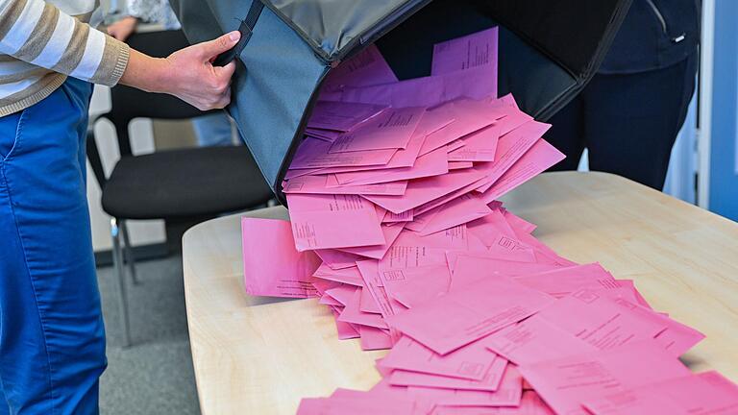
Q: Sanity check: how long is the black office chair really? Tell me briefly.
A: close to 0.8 metres
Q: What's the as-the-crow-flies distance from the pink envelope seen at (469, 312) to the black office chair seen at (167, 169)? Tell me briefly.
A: Around 1.5 metres.
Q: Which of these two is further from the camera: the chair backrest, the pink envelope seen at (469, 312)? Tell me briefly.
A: The chair backrest, I'd say.
